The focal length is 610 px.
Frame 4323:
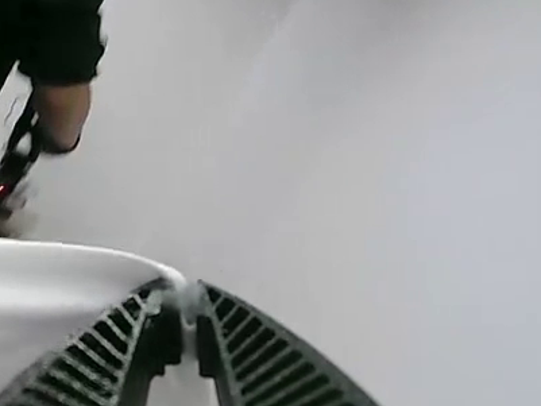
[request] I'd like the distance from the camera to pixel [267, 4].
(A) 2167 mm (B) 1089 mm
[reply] A
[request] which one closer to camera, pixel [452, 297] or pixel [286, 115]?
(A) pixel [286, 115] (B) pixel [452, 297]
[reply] B
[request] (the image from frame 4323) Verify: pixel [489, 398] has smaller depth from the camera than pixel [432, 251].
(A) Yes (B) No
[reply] A
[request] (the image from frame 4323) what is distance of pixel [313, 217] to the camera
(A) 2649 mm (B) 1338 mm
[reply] B
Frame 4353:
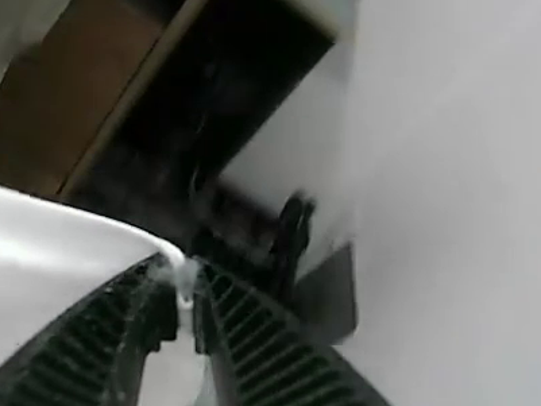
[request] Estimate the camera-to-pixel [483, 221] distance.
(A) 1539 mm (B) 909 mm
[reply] B
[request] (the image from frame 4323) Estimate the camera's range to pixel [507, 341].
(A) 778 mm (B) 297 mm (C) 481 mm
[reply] A
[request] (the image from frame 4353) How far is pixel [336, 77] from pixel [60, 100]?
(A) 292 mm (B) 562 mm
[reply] B
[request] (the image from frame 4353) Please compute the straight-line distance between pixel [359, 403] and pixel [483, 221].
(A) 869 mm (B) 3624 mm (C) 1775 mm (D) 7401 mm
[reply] A
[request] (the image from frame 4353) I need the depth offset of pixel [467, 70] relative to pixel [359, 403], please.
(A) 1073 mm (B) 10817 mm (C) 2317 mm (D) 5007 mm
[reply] A
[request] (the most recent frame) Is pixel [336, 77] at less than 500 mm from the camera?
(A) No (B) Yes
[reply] A
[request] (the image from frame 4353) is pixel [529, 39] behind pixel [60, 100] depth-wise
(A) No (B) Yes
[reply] B
